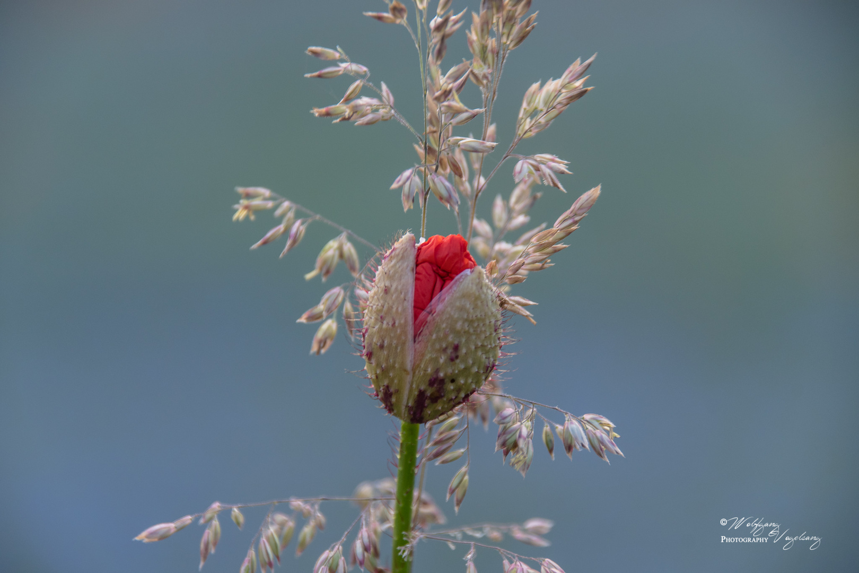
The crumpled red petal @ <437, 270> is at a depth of 8 cm.
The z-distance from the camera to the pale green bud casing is 7 cm.
